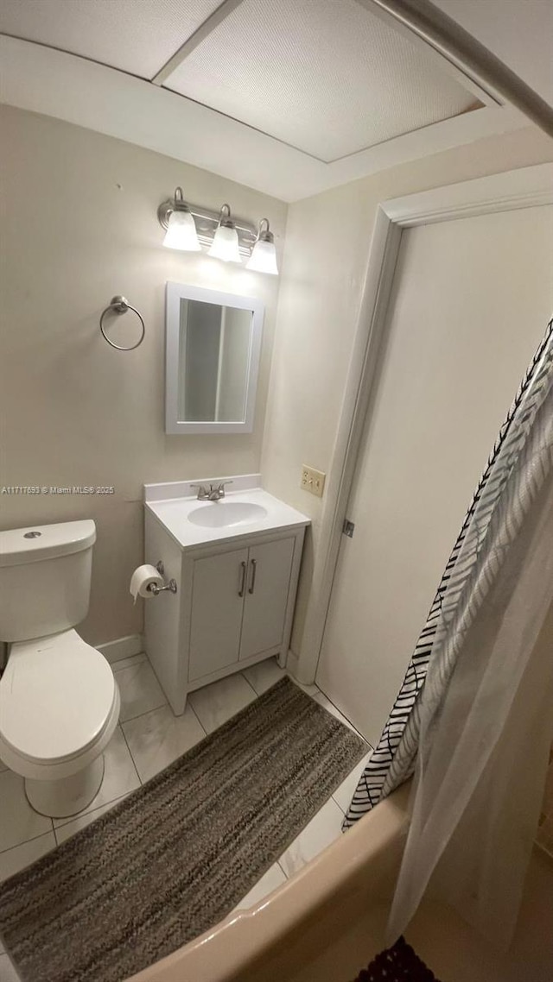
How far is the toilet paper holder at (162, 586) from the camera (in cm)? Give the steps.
Edges: (158, 561), (158, 595)
Actual span ≈ 13.5 cm
Span in the image = 595 - 561 = 34 px
Focal length ≈ 400 px
Distance = focal length · actual span / span in the image = 400 · 13.5 / 34 = 158.8 cm
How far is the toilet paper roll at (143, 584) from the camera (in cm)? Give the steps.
Edges: (146, 564), (146, 599)
Actual span ≈ 14.0 cm
Span in the image = 599 - 564 = 35 px
Distance = focal length · actual span / span in the image = 400 · 14.0 / 35 = 160.0 cm
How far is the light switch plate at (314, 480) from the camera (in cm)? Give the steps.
Edges: (303, 465), (321, 498)
Actual span ≈ 16.5 cm
Span in the image = √((321 - 303)² + (498 - 465)²) = 38 px
Distance = focal length · actual span / span in the image = 400 · 16.5 / 38 = 173.7 cm
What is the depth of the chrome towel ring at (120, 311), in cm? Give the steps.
Edges: (120, 296), (121, 352)
Actual span ≈ 21.5 cm
Span in the image = √((121 - 120)² + (352 - 296)²) = 56 px
Distance = focal length · actual span / span in the image = 400 · 21.5 / 56 = 153.6 cm
